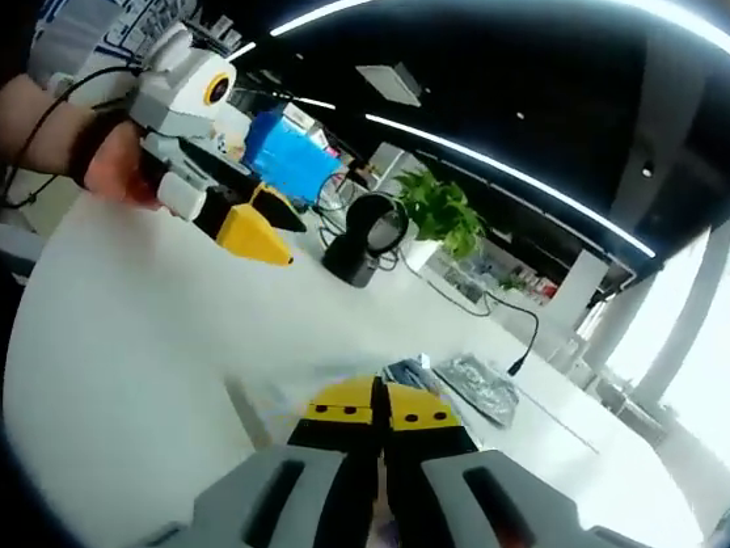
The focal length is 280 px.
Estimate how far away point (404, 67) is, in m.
3.37
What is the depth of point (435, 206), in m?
0.85
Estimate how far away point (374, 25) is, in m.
2.76
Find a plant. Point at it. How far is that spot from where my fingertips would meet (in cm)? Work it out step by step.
Where the fingertips would meet: at (417, 359), depth ≈ 12.8 cm
Plant: at (434, 203), depth ≈ 84.5 cm
Ahead = object depth − fingertip depth = 84.5 − 12.8 = 71.7 cm
Right of the fingertips ≈ 11.2 cm
Down from the fingertips ≈ -18.6 cm
Total distance = √(ahead² + right² + down²) = √(71.7² + 11.2² + (-18.6)²) = 74.9 cm
